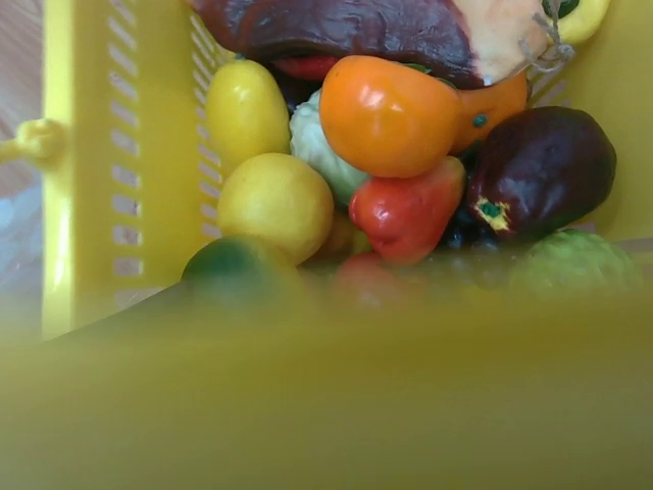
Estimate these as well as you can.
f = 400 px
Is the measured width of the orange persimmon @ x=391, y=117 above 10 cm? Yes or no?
No.
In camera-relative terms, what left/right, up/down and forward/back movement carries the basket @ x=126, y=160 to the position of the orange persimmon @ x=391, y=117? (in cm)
right 13.6, then up 2.0, then back 0.4
